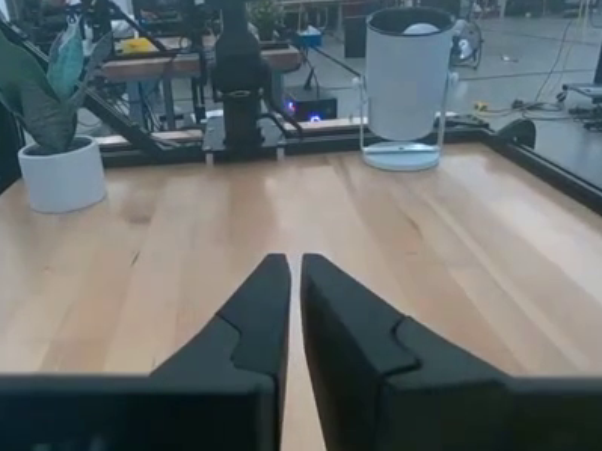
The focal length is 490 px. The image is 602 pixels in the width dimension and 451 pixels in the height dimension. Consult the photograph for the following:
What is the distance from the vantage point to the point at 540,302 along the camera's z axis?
40.5 cm

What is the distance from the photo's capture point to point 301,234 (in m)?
0.517

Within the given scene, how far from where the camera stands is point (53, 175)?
21.81 inches

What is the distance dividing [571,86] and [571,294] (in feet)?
14.570

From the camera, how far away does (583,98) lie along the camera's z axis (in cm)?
412.9

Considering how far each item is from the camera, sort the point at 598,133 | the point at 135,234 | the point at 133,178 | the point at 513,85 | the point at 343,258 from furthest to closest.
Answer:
the point at 513,85 > the point at 598,133 > the point at 133,178 > the point at 135,234 > the point at 343,258

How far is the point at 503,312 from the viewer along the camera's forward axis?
0.393m

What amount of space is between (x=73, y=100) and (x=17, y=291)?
0.798 feet

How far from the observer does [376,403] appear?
0.069m

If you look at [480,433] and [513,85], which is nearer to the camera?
[480,433]

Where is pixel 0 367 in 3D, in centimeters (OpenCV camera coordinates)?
(-21.6, 10.3, 33.4)

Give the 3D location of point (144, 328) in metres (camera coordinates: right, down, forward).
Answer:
(-0.123, 0.080, 0.375)

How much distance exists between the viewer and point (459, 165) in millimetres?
692

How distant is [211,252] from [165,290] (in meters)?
0.073

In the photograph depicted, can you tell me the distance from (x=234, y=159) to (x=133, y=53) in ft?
4.718

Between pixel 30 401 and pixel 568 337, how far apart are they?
397 mm

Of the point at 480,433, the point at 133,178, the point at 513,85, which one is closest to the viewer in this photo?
the point at 480,433

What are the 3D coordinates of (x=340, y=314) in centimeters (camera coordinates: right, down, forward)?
(0.6, 1.4, 8.2)

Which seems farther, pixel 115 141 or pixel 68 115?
pixel 115 141

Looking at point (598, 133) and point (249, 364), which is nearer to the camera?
point (249, 364)

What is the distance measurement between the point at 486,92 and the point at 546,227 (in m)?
4.110

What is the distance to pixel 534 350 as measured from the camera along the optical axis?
35.4 cm

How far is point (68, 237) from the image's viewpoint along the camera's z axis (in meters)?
0.518
